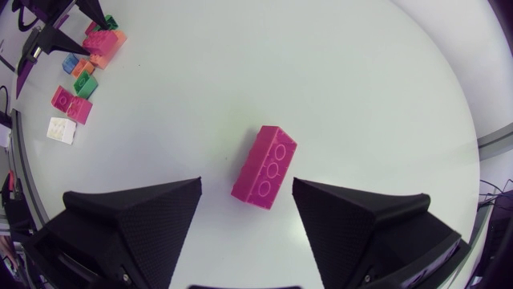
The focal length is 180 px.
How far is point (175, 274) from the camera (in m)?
0.13
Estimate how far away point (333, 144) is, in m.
0.17
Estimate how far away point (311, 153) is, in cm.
17.1
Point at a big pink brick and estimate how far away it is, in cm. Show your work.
Pixel: (259, 181)
Edge pixels: (249, 202), (282, 131)
Size in the image = sqrt((282 - 249)**2 + (202 - 131)**2) = 78 px
Actual size ~ 6.4 cm
Distance from the camera = focal length * actual size / size in the image = 180 * 6.4 / 78 = 14.8 cm
